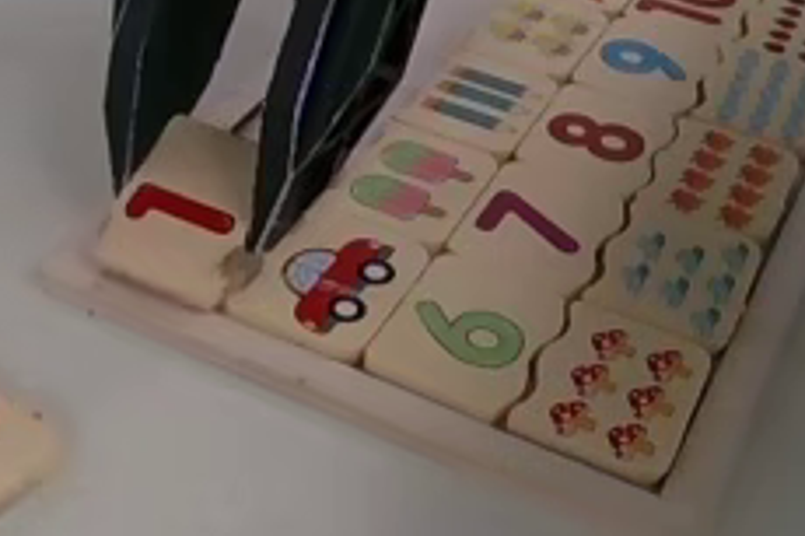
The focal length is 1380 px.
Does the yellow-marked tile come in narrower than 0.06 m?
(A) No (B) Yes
B
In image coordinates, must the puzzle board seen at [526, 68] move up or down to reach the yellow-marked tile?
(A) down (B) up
A
